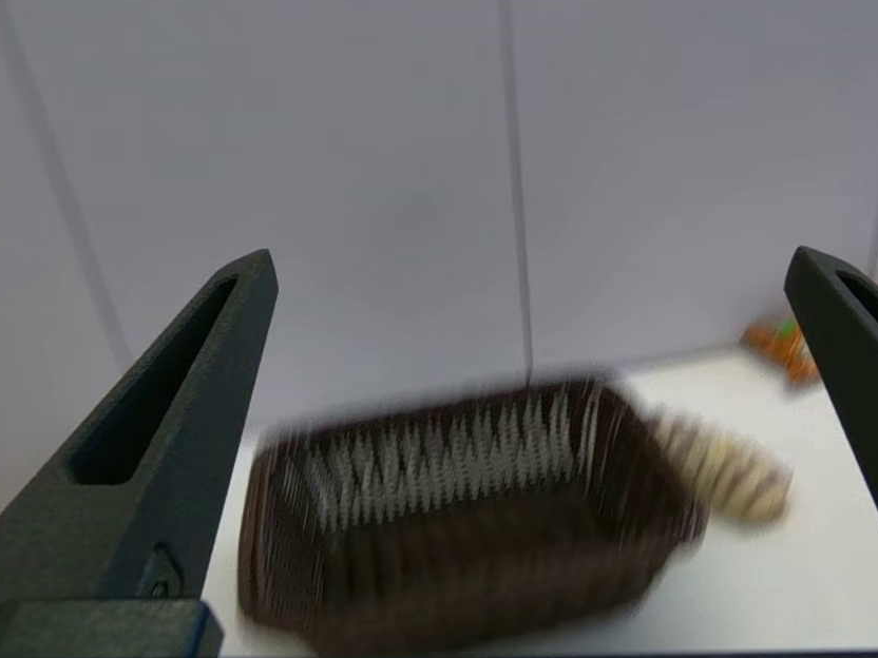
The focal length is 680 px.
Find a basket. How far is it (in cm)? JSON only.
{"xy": [476, 519], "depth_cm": 57.5}
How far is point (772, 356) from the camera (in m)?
0.743
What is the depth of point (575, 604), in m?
0.446
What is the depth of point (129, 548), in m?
0.067
